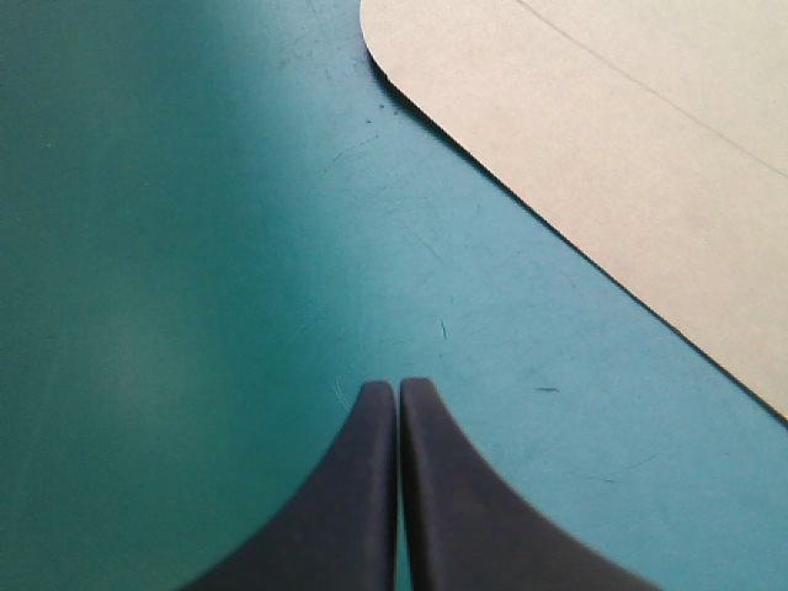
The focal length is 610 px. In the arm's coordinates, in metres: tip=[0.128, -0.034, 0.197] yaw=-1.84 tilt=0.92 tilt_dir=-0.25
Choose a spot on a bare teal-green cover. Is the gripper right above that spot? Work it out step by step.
Bare teal-green cover: at (186, 246)
Where the gripper would land: (409, 535)
Error right in the picture ≈ -0.109 m
Error up in the picture ≈ 0.141 m
Picture right, in the arm's axes = (cos(yaw), sin(yaw)) = (cos(-1.84), sin(-1.84)) = (-0.266, -0.964)
Picture up, in the arm's axes = (-sin(yaw), cos(yaw)) = (0.964, -0.266)
Move = error right × picture right + error up × picture up = -0.109 × (-0.266, -0.964) + 0.141 × (0.964, -0.266) = (0.165, 0.068) m
New position = tip + move = (0.128, -0.034) + (0.165, 0.068) = (0.293, 0.034) m
Length of the move = √(0.165² + 0.068²) = 0.178 m
Lined up (within 0.02 m)? 0.178 ≥ 0.02, so no
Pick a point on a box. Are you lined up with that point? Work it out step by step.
Box: at (616, 137)
Where the gripper would land: (409, 535)
Error right in the picture ≈ 0.118 m
Error up in the picture ≈ 0.191 m
Picture right, in the arm's axes = (cos(yaw), sin(yaw)) = (cos(-1.84), sin(-1.84)) = (-0.266, -0.964)
Picture up, in the arm's axes = (-sin(yaw), cos(yaw)) = (0.964, -0.266)
Move = error right × picture right + error up × picture up = 0.118 × (-0.266, -0.964) + 0.191 × (0.964, -0.266) = (0.153, -0.165) m
New position = tip + move = (0.128, -0.034) + (0.153, -0.165) = (0.281, -0.199) m
Length of the move = √(0.153² + (-0.165)²) = 0.225 m
Lined up (within 0.02 m)? 0.225 ≥ 0.02, so no
